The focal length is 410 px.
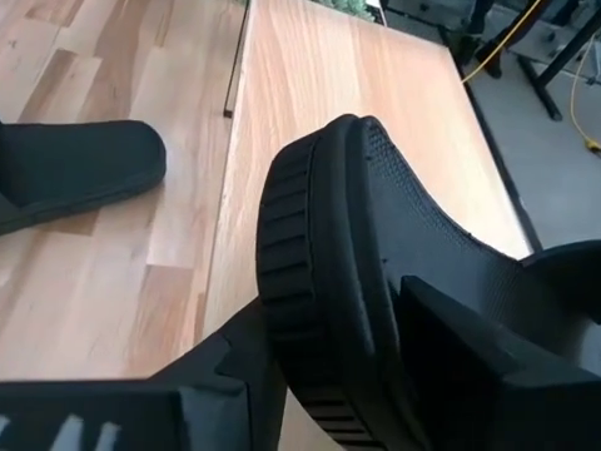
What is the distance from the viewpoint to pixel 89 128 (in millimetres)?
352

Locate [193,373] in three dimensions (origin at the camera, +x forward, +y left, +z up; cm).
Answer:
(6.1, 1.6, -2.2)

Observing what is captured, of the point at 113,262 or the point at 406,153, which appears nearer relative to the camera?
the point at 406,153

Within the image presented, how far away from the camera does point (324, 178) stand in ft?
0.290

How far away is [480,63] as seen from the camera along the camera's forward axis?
2.843m

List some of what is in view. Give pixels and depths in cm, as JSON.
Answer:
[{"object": "footbed", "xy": [430, 238], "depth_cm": 13.4}]

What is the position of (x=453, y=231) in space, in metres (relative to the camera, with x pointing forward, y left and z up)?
(0.148, -0.056, -0.002)

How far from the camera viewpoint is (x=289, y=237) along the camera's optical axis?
8.5cm

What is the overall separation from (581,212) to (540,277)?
2477 millimetres

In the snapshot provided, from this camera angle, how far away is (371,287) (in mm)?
81

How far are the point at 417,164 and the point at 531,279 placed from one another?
0.348 ft

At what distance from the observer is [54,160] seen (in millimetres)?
323

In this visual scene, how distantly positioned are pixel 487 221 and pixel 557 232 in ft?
7.035

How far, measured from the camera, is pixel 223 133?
17.53 inches

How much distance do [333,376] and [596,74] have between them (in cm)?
438.9

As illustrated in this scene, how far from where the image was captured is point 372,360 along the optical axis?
7.9 cm

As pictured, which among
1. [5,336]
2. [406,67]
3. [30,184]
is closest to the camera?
[5,336]

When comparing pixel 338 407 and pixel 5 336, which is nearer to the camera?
pixel 338 407
